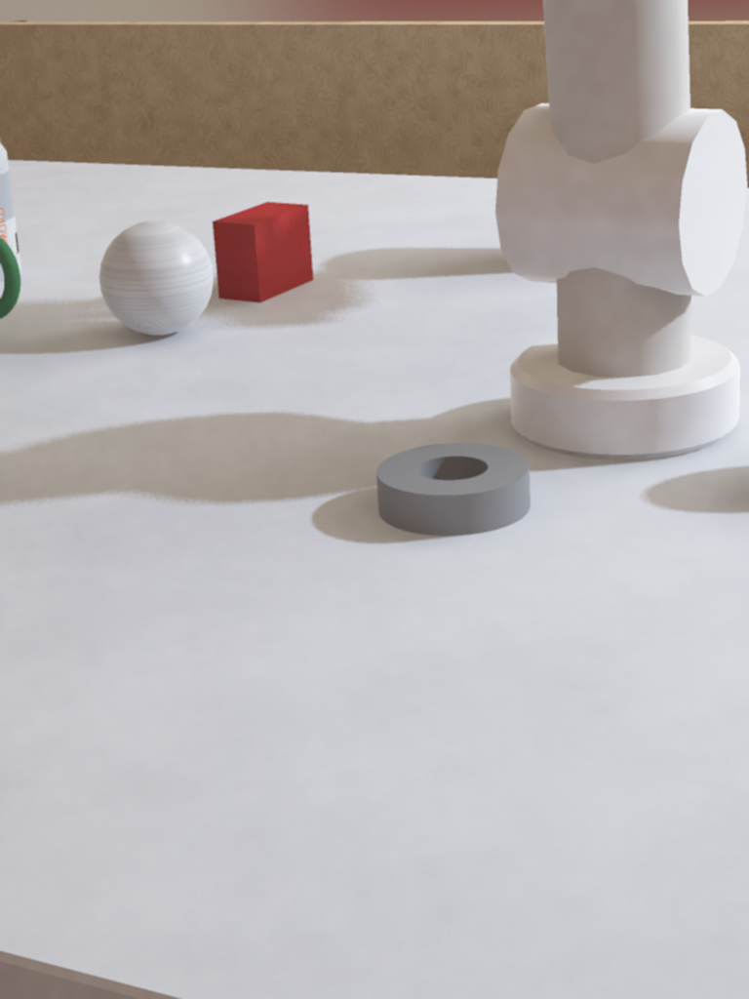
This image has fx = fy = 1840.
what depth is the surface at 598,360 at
About 88.8cm.
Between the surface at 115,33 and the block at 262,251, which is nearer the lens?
The block at 262,251.
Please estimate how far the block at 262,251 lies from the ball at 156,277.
About 11.6cm.
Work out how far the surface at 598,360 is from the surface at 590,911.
About 40.7cm.
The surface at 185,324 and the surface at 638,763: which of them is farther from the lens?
The surface at 185,324.
